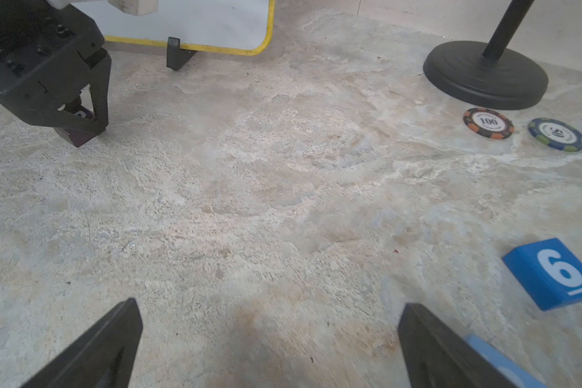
lateral gap to the block seen at (x=554, y=277) (centimeters): right by 15.6
the block seen at (x=554, y=277) distance along gripper axis (centimeters): 4.5
